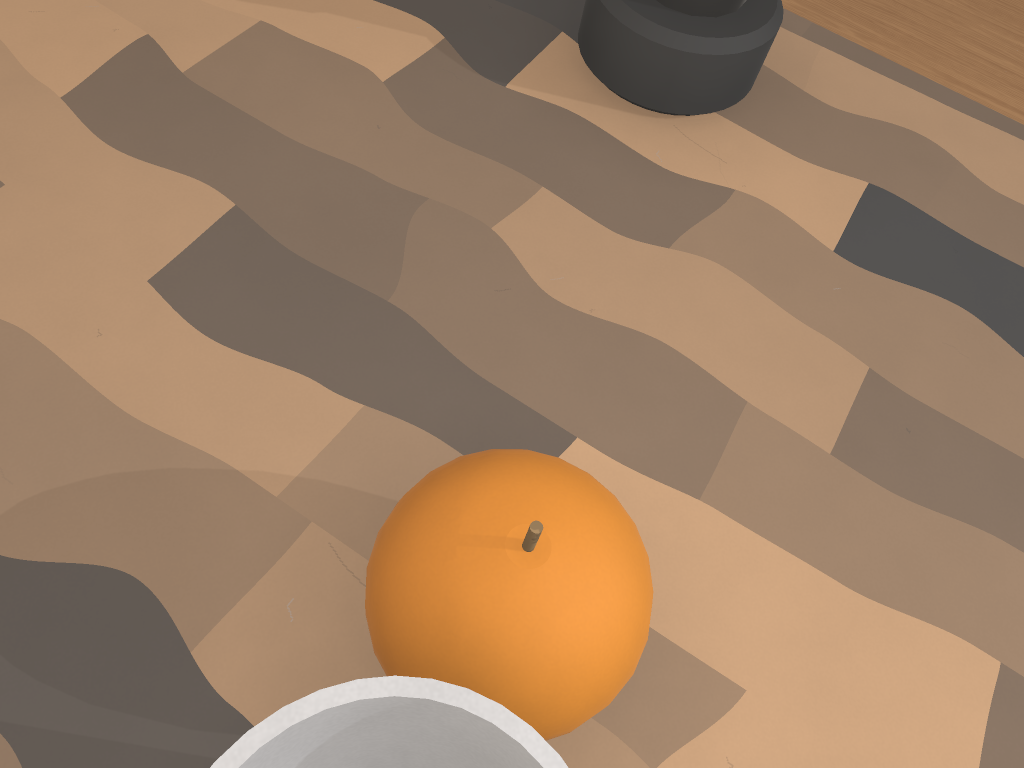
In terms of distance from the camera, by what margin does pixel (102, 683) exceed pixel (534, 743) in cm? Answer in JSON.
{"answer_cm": 6.6}
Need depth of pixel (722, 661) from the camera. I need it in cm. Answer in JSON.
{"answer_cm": 21.1}
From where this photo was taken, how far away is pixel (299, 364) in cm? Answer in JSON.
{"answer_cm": 24.0}
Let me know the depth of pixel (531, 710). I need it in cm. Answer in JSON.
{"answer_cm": 15.7}
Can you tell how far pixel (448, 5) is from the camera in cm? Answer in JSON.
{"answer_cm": 33.5}
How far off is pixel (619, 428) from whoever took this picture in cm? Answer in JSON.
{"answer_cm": 24.3}
